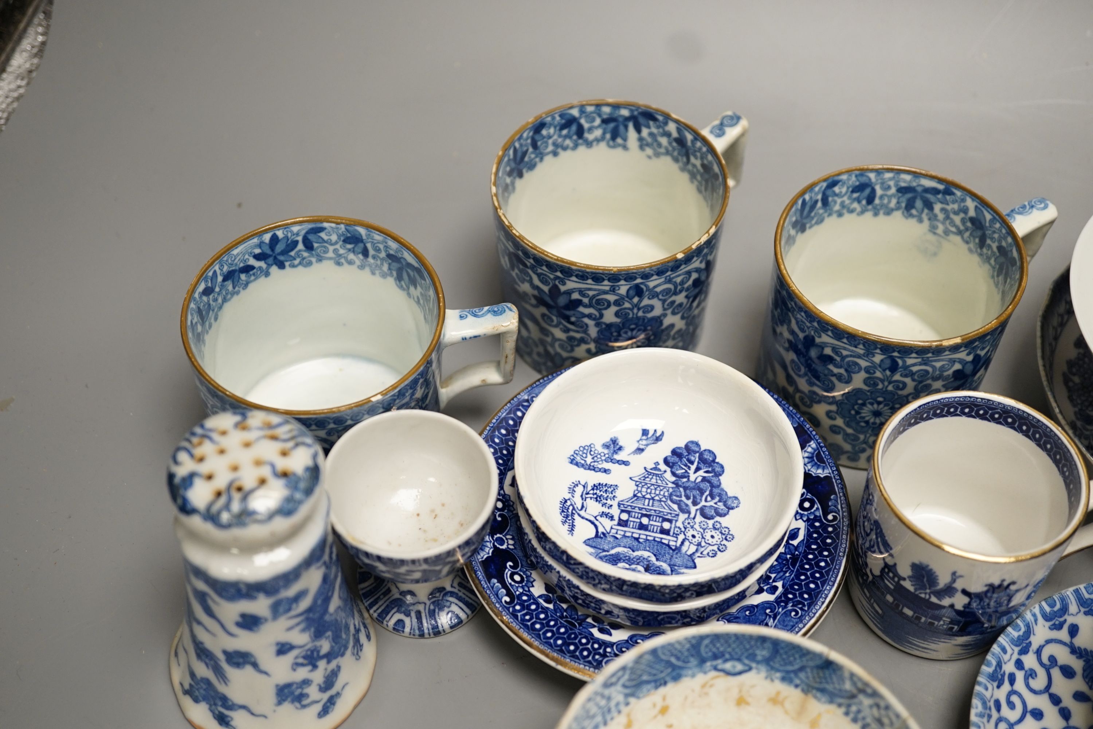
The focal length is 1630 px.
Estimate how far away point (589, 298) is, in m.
0.593
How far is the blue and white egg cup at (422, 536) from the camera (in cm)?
51.5
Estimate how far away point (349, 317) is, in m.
0.553
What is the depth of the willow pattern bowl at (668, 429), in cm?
52.8
